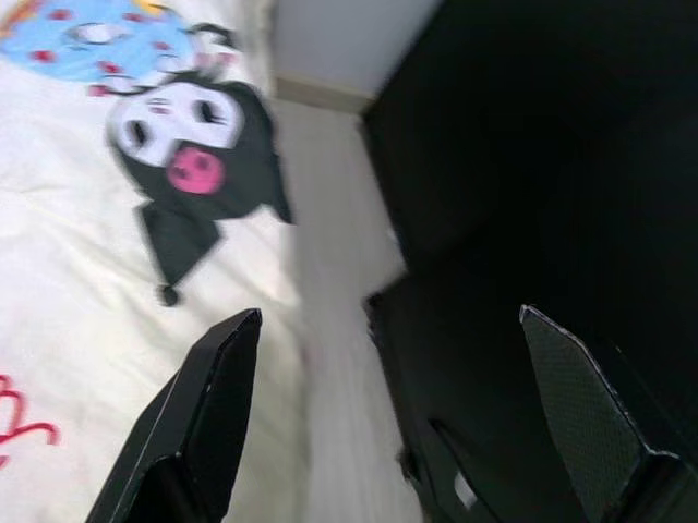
Report the depth value at the point at (53, 84). Use centimetres. 31.0 cm.
the point at (27, 434) vs the point at (206, 393), which is further away The point at (27, 434).
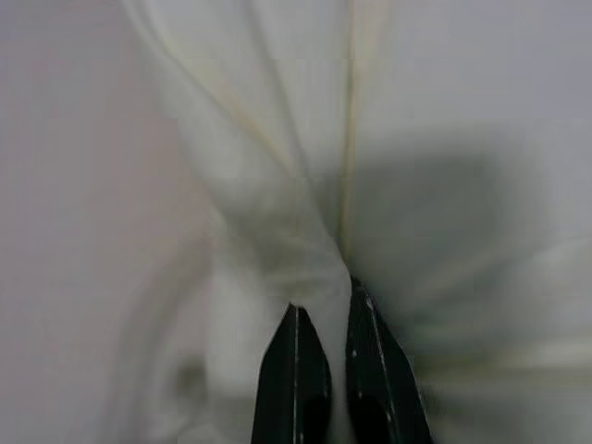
Report the depth value at the point at (531, 351). Use centimetres. 7.8 cm.
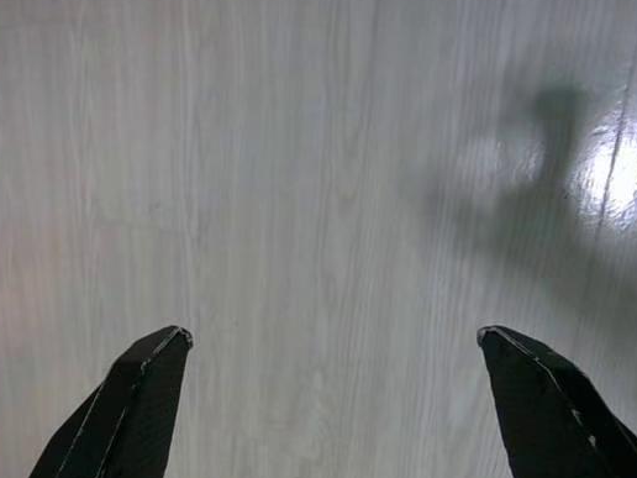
Report the depth value at the floor at pixel (311, 147). Use centimetres. 43.8 cm.
